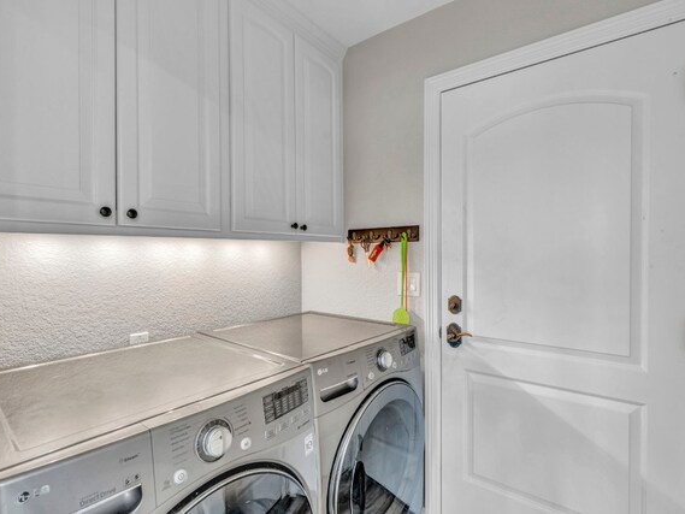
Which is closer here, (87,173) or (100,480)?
(100,480)

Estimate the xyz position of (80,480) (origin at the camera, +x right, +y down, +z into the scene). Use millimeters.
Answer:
(-479, 408, 634)

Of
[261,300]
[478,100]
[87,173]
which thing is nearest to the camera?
[87,173]

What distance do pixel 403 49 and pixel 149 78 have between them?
47.3 inches

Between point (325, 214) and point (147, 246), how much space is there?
32.9 inches

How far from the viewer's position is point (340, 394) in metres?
1.24

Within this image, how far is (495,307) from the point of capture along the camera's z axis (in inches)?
59.7

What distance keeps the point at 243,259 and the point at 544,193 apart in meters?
1.38

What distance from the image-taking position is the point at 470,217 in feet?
5.18

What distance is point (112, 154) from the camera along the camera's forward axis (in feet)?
3.47

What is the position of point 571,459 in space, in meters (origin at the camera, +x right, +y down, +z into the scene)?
(0.85, 0.75, 1.37)

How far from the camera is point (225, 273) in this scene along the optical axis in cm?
175

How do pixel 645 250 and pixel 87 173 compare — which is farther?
pixel 645 250

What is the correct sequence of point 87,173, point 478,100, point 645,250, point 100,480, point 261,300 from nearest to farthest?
point 100,480, point 87,173, point 645,250, point 478,100, point 261,300

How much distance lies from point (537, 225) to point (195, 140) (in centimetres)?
133

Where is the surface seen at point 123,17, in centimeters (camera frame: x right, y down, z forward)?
(-68, -74, 108)

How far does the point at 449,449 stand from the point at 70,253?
175 centimetres

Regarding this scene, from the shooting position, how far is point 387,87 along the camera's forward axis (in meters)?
1.81

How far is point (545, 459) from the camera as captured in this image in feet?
4.64

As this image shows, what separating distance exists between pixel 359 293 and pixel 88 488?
142cm

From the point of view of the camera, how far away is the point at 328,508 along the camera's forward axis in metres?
1.14

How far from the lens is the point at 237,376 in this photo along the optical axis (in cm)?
105

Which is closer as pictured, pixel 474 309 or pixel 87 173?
pixel 87 173
